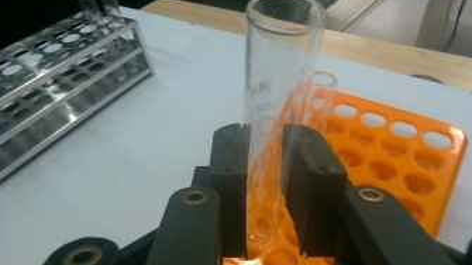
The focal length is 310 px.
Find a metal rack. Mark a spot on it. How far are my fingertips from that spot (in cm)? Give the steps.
Where the fingertips would meet: at (266, 171), depth ≈ 11.2 cm
Metal rack: at (27, 82), depth ≈ 28.6 cm
Forward = object depth - fingertip depth = 28.6 - 11.2 = 17.4 cm
Right of the fingertips ≈ -21.1 cm
Down from the fingertips ≈ -7.3 cm
Total distance = √(forward² + right² + down²) = √(17.4² + (-21.1)² + (-7.3)²) = 28.3 cm
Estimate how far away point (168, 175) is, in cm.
28.4
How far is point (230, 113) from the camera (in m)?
0.334
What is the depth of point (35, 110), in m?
0.304
